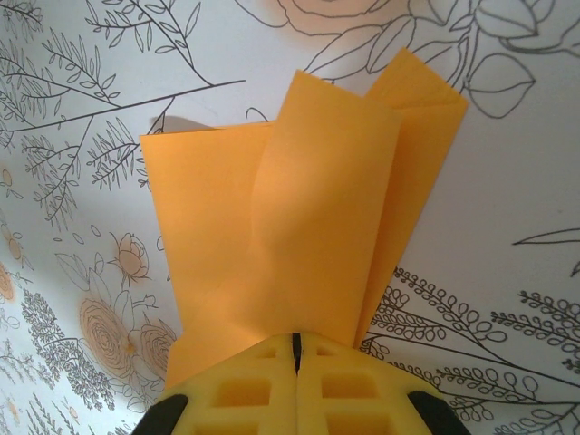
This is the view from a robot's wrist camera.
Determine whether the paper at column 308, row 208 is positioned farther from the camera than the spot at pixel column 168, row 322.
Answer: no
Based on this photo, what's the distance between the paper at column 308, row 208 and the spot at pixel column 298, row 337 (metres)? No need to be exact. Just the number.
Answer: 0.03
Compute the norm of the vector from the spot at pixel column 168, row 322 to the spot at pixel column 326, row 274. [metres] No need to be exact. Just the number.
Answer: 0.07
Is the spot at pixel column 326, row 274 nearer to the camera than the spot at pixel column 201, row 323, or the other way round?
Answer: spot at pixel column 326, row 274
